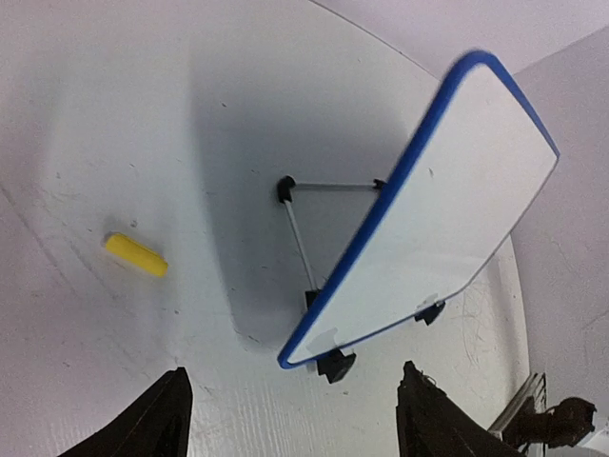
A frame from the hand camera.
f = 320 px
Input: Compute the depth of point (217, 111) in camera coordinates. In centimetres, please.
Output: 26.4 centimetres
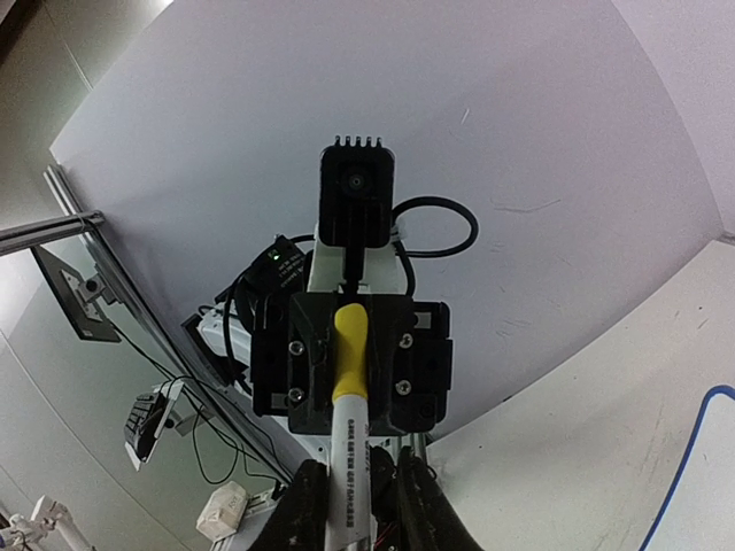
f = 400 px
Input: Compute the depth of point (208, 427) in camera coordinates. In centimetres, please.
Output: 77.6 centimetres
